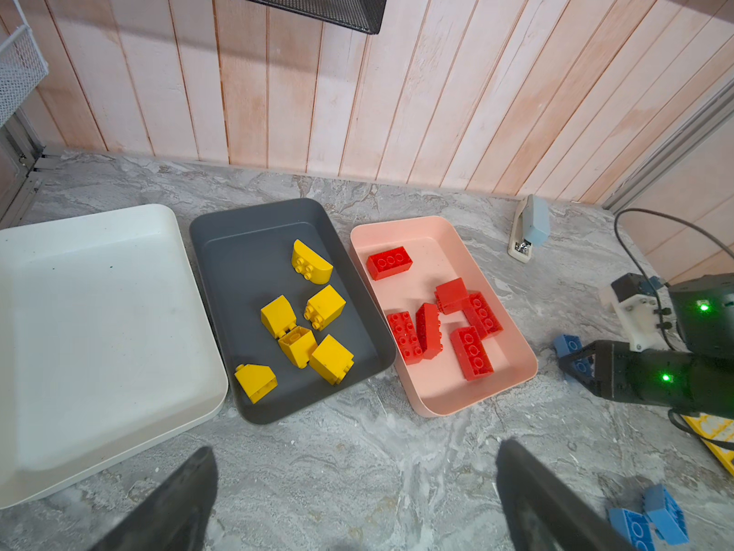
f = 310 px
Query: Order pixel (321, 61) and the white tray seen at (92, 334) by distance to the camera: which is closest?
Result: white tray seen at (92, 334)
Query: Order the stapler seen at (528, 228) and the dark grey tray seen at (240, 267) by distance to the camera: which is closest?
Result: dark grey tray
Query: Order pixel (64, 130) and pixel (56, 390) by distance to the camera: which is closest?
Result: pixel (56, 390)
